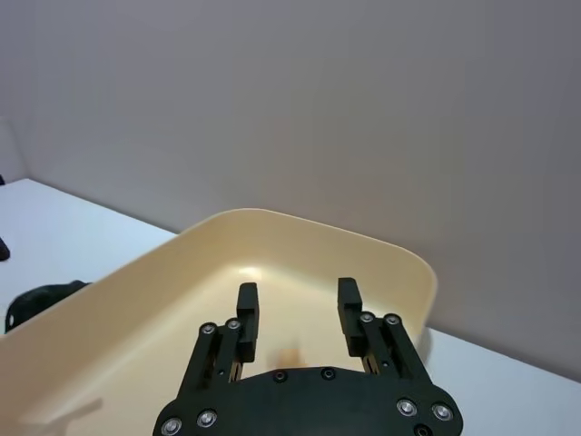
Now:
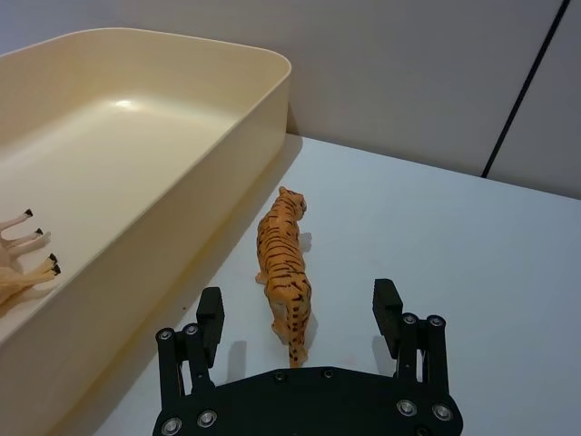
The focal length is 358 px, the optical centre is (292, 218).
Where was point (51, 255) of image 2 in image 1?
out of view
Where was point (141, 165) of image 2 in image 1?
[267, 354]
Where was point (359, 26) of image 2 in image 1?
[510, 244]
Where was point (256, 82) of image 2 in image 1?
[388, 276]
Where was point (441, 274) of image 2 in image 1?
out of view
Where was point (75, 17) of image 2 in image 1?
[216, 193]
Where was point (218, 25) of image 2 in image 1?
[354, 220]
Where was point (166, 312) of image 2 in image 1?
out of view
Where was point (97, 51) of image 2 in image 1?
[233, 227]
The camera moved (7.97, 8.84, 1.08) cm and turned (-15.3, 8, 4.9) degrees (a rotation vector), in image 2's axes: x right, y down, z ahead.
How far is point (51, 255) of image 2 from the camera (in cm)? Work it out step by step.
Match in image 1: out of view, so can't triangulate
Depth ≈ 25.3 cm
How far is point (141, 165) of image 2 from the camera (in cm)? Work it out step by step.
Match in image 1: (267, 354)
Lens distortion: small
With the camera's turn undone = (267, 354) rotated by (15.3, -8, -4.9) degrees = (226, 257)
Parallax in y = 257 − 165 = 92 px
Pixels from centre = 257 − 218 = 39 px
Depth = (focal length × move down − pixels from centre × move ahead) ÷ parallax = (358 × 8.84 − 39 × 1.08) ÷ 92 = (3164.72 − 42.12) ÷ 92 = 3122.6 ÷ 92 = 33.9 cm
